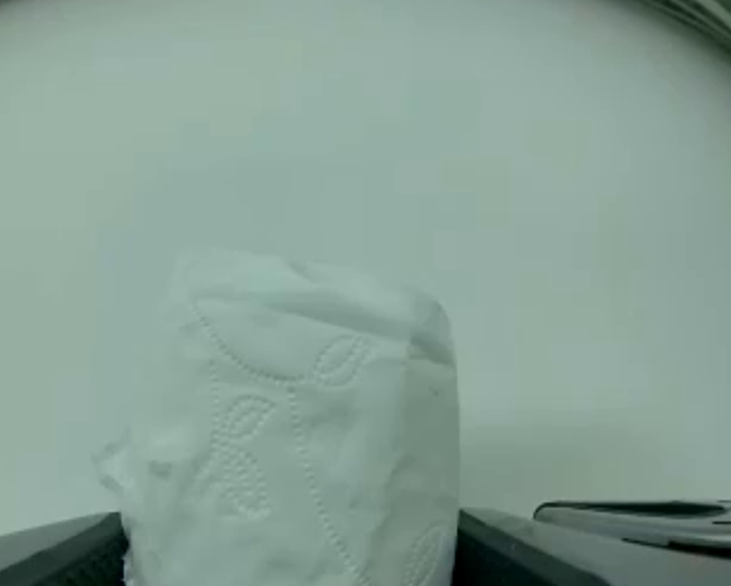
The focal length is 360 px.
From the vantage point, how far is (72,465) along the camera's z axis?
0.268 metres

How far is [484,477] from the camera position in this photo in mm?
334

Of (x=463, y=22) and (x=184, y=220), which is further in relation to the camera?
(x=463, y=22)

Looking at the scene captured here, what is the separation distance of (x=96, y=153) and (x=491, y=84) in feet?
2.224

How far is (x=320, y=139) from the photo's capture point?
49.9 centimetres

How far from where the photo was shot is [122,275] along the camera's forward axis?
0.370 meters

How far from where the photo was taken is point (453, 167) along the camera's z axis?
1.665 ft

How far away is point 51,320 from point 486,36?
954 millimetres

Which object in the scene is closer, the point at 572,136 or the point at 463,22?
the point at 572,136

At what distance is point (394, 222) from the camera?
17.68 inches

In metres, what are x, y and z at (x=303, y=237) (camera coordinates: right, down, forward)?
(-0.072, -0.067, 0.422)

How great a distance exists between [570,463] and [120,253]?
57.9 cm

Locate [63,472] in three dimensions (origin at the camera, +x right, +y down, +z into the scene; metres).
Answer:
(-0.312, 0.186, 0.263)

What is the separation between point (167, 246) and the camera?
394 mm

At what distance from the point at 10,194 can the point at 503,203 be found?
0.746m

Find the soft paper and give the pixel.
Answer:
(291,546)

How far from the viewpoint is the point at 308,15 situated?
0.672 meters

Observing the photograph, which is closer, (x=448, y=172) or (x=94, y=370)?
(x=94, y=370)
